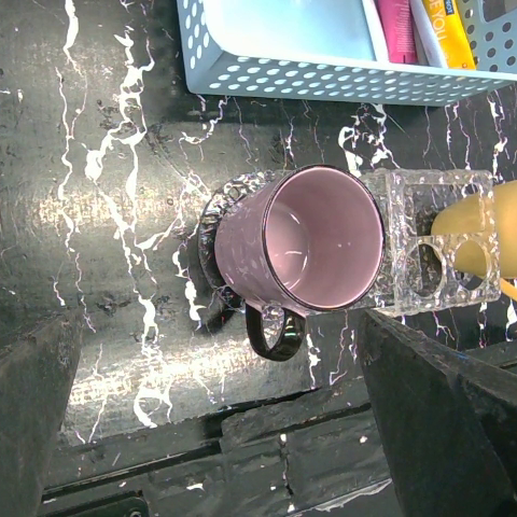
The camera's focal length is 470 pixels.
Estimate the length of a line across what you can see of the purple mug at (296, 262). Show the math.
True span ≈ 10.8 cm
Endpoints: (234, 291), (381, 223)
Span in the image = √((381 − 234)² + (291 − 223)²) = 162 px
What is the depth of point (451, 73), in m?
0.344
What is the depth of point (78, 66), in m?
0.318
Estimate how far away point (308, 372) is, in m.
0.374
